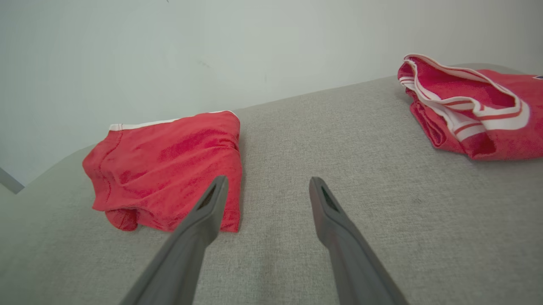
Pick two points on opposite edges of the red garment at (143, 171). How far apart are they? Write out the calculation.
Real size: about 17.0 cm
Opposite edges: (85, 171), (241, 171)
Size in pixels = 241 - 85 = 156 px
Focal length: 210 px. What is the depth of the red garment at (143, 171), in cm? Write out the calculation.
Depth = focal length * real size / size in pixels = 210 * 17.0 / 156 = 22.9 cm
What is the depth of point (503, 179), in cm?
15.8
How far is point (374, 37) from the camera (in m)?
0.479
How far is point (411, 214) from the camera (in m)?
0.158
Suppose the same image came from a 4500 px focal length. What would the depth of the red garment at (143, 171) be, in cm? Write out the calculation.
Depth = focal length * real size / size in pixels = 4500 * 17.0 / 156 = 490.4 cm
